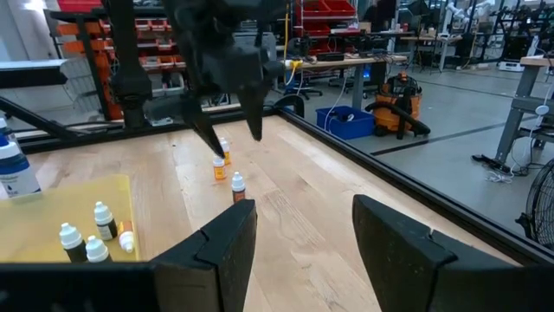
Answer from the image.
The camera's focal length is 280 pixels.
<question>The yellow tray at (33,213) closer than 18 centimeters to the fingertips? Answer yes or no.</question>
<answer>No.</answer>
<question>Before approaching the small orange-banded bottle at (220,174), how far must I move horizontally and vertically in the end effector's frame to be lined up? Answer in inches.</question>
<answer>Left 4.2 inches; down 5.3 inches.</answer>
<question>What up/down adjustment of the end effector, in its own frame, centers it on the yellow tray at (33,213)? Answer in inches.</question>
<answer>Down 4.5 inches.</answer>
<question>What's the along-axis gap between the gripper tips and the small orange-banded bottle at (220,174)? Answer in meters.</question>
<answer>0.331 meters.</answer>
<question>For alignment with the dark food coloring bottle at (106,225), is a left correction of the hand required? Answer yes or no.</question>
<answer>Yes.</answer>
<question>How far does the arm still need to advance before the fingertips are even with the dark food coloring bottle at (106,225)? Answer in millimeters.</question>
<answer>172 millimeters.</answer>
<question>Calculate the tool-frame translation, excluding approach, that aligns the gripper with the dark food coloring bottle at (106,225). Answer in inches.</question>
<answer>Left 8.1 inches; down 5.0 inches.</answer>
